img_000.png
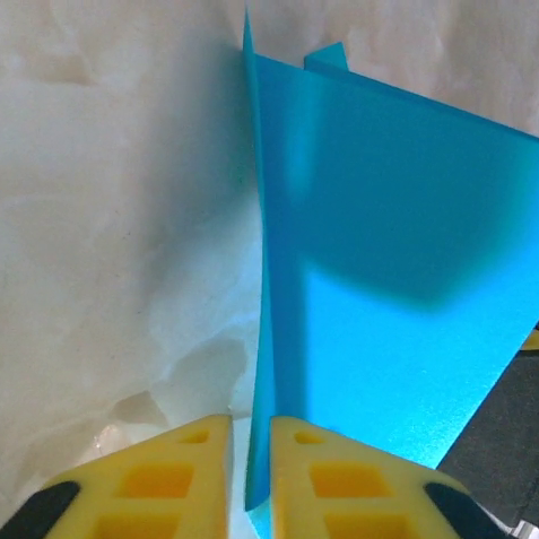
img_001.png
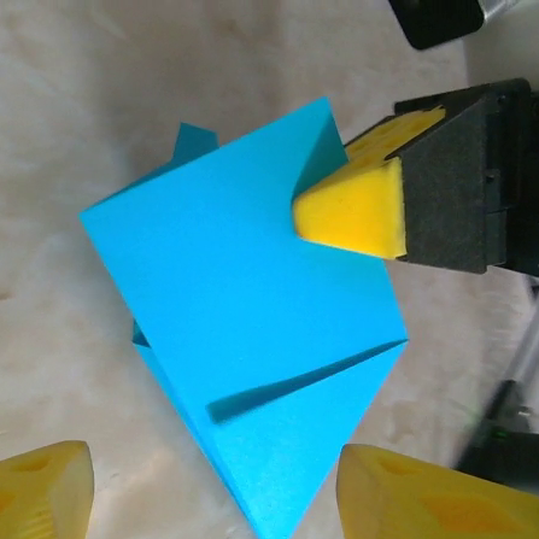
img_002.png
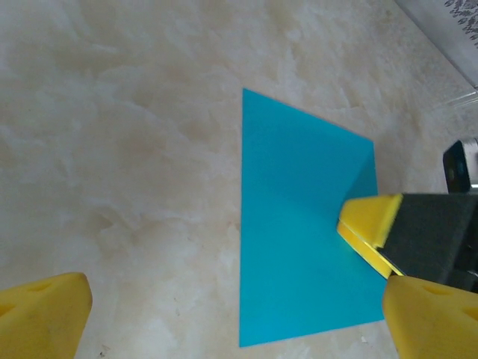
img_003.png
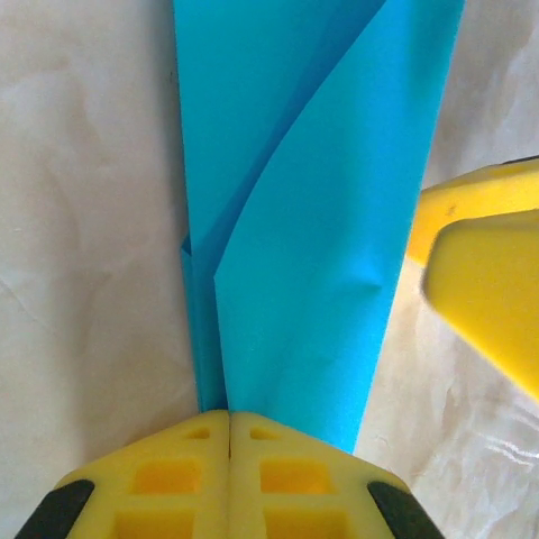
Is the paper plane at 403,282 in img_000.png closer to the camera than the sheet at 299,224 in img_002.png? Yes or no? yes
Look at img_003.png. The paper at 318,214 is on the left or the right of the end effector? right
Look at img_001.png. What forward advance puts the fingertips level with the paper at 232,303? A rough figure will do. about 3 inches
